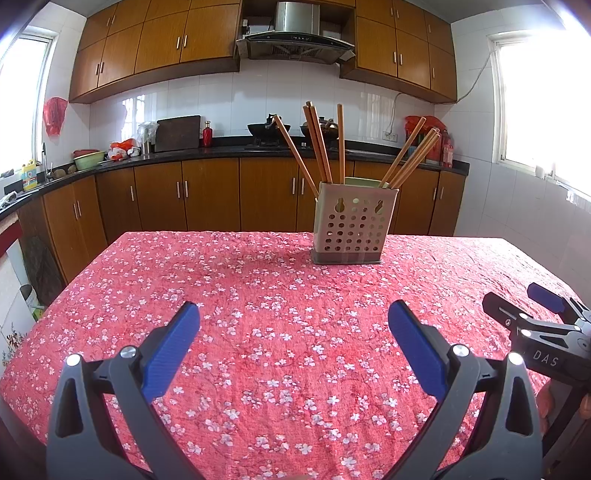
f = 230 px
real distance the surface at (433, 251) to the surface at (264, 143) (cm): 142
the surface at (229, 96) camera distance (cm): 162
depth reading for the surface at (406, 371) (cm): 20
line length the surface at (112, 181) to the surface at (406, 371) (cm): 185
deeper object, the surface at (126, 140) vs the surface at (112, 181): surface at (126, 140)
camera distance the surface at (433, 251) minus the surface at (121, 262) (cm): 13
the surface at (264, 143) depth from viewpoint (cm): 156
